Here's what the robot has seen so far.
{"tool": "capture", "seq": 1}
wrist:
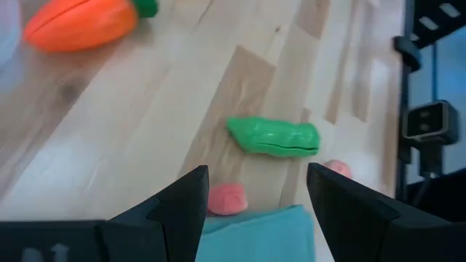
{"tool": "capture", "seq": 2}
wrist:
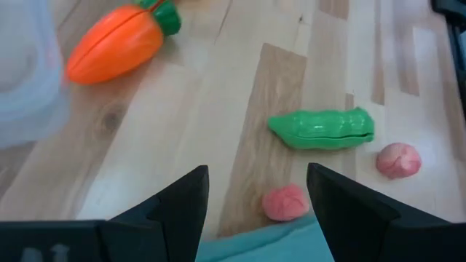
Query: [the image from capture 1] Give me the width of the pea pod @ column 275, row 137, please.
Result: To grasp the pea pod @ column 275, row 137, the gripper must open about 3.0 cm.
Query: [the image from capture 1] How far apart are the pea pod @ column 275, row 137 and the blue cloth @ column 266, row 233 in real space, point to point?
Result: distance from the pea pod @ column 275, row 137 to the blue cloth @ column 266, row 233 is roughly 7.4 cm
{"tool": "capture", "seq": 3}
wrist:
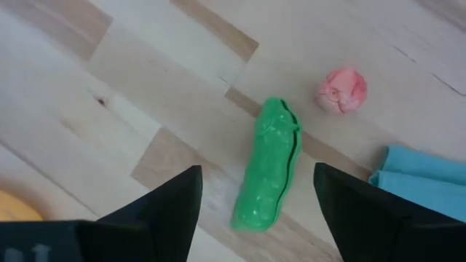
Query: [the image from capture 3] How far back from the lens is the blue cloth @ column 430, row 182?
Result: The blue cloth @ column 430, row 182 appears at a camera distance of 14.1 cm.
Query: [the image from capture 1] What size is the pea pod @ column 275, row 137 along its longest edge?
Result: Taking its longest dimension, the pea pod @ column 275, row 137 measures about 8.3 cm.
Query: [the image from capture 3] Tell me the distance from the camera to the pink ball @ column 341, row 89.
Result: The z-distance from the camera to the pink ball @ column 341, row 89 is 13.7 cm.
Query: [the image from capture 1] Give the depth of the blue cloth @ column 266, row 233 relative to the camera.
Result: The blue cloth @ column 266, row 233 appears at a camera distance of 17.6 cm.
